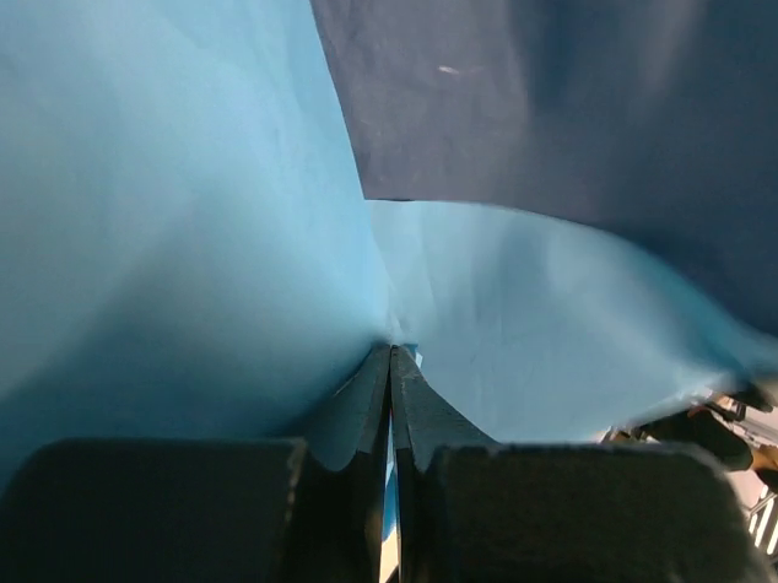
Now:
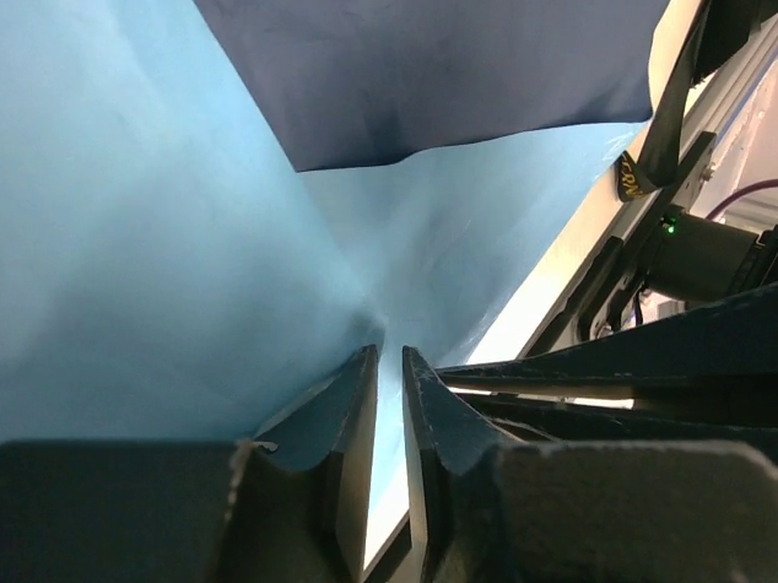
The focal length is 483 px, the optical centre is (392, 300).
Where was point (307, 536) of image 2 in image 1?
on the gripper
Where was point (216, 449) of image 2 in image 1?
on the gripper
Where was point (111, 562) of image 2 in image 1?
on the gripper
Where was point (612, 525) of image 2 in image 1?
on the gripper
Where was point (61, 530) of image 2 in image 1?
on the gripper
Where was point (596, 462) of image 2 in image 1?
on the gripper
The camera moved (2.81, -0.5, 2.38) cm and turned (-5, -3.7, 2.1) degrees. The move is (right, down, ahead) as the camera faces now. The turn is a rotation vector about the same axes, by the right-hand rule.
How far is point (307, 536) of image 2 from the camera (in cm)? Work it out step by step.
Match in image 1: it moves with the camera, so can't triangulate
Depth: about 5.6 cm
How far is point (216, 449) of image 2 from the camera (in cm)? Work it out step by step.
Match in image 1: it moves with the camera, so can't triangulate
Depth: about 3.4 cm
